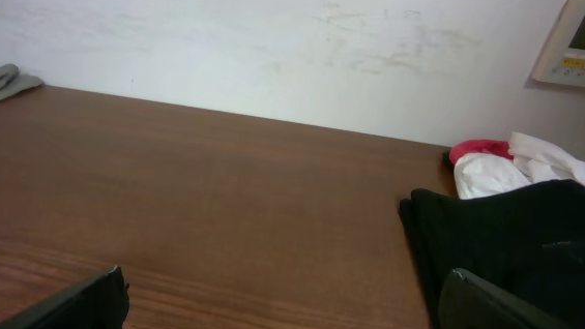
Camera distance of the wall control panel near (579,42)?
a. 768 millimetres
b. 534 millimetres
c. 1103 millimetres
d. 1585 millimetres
b. 534 millimetres
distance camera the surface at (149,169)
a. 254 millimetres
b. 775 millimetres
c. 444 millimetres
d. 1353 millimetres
c. 444 millimetres
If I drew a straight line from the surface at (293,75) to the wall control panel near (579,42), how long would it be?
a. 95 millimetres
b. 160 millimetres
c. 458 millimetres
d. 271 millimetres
c. 458 millimetres
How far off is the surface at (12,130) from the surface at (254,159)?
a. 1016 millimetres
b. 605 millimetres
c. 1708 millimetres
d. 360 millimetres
d. 360 millimetres
